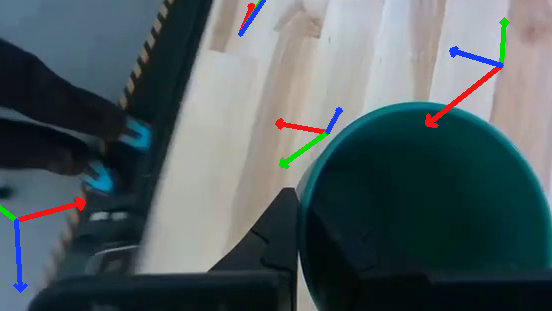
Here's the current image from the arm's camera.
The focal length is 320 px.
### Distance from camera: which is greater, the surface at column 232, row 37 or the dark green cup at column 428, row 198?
surface at column 232, row 37

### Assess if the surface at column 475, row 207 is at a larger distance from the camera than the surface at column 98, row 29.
no

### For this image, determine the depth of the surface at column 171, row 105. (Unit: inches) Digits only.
10

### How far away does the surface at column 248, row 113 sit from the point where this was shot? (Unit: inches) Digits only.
10

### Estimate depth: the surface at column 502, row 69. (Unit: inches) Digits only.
9

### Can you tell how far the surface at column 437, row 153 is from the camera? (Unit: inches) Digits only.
5

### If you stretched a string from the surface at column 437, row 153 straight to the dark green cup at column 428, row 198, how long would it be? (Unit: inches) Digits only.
1

